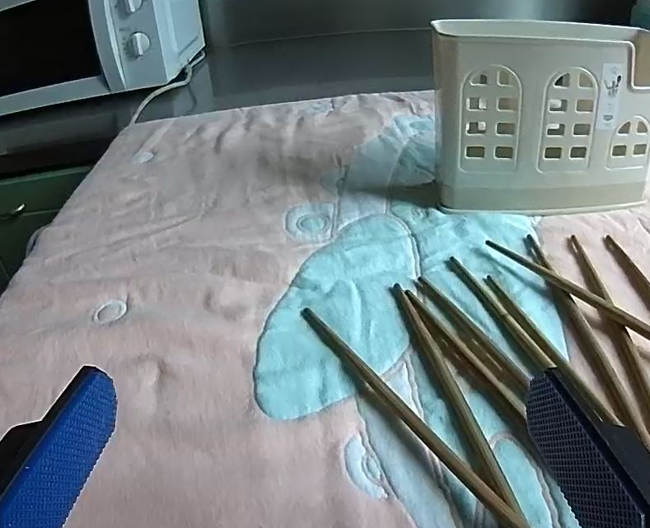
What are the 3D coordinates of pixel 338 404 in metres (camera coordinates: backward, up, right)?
(-0.260, -0.073, 0.007)

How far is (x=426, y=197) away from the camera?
0.420 m

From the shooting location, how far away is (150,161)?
20.92 inches

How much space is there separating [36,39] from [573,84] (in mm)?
858

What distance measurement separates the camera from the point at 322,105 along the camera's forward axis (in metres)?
0.622

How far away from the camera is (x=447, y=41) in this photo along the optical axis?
317mm

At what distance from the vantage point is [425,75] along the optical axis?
0.751m

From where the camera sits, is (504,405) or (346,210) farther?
(346,210)

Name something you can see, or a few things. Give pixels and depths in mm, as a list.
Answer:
- pink towel (194, 323): 315 mm
- white microwave (78, 30): 731 mm
- cream plastic utensil holder (544, 117): 337 mm

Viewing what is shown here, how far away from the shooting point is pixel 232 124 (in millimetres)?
596

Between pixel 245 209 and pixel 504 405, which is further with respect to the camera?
pixel 245 209

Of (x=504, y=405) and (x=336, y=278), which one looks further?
(x=336, y=278)

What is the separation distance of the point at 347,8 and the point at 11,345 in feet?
3.331

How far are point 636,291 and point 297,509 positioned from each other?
257mm

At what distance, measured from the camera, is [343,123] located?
1.864 ft

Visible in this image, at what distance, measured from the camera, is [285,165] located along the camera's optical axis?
48.8cm

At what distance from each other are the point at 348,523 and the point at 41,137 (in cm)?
77.2

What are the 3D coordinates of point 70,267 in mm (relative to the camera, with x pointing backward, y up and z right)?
(-376, -5, -206)
